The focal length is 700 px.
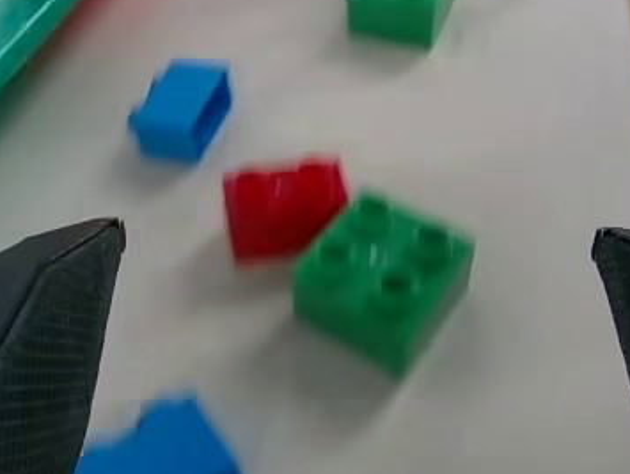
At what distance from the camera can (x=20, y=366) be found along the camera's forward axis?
6.7 centimetres

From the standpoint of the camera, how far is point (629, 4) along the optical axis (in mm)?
260

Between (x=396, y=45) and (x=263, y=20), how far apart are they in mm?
54

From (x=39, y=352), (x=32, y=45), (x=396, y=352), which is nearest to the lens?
(x=39, y=352)

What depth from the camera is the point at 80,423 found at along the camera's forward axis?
0.08m

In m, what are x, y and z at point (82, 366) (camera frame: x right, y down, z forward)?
(-0.028, 0.016, 0.085)

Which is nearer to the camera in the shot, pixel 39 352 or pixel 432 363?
pixel 39 352

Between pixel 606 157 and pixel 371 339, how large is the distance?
0.10 meters

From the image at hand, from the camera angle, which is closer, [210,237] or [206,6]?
[210,237]

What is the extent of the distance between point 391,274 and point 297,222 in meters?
0.03

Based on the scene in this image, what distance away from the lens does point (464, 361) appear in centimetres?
17.4

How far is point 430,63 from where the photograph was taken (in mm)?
246

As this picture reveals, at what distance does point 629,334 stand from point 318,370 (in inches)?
3.63

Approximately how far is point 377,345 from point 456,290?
26mm

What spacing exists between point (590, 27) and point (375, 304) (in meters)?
0.15

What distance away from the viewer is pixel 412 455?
0.16 m

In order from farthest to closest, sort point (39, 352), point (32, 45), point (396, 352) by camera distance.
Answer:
point (32, 45) → point (396, 352) → point (39, 352)

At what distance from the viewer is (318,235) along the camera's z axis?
0.631 ft

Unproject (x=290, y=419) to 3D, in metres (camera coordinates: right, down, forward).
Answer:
(-0.006, 0.043, 0.167)

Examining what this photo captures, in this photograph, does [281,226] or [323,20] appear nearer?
[281,226]

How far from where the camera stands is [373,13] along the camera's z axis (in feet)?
0.83

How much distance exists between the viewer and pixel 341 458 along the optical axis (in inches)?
6.31

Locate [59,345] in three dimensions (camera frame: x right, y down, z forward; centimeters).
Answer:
(-2.8, 1.2, 7.7)
